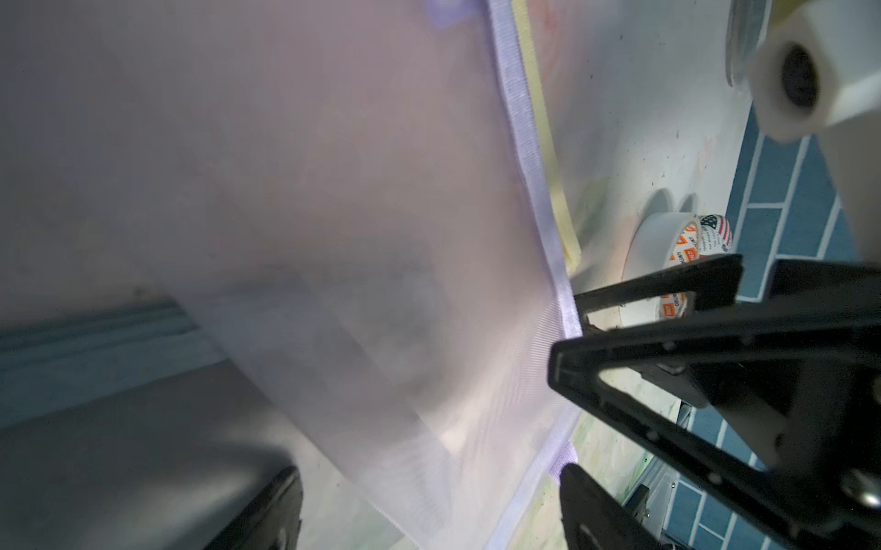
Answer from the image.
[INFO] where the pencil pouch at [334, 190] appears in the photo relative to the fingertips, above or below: Above
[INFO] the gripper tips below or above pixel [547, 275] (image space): Below
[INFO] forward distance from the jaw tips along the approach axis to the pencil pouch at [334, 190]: 2.3 centimeters
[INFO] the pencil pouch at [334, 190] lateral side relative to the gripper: Left
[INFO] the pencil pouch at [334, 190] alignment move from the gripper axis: Left 2.7 centimeters, up 7.2 centimeters
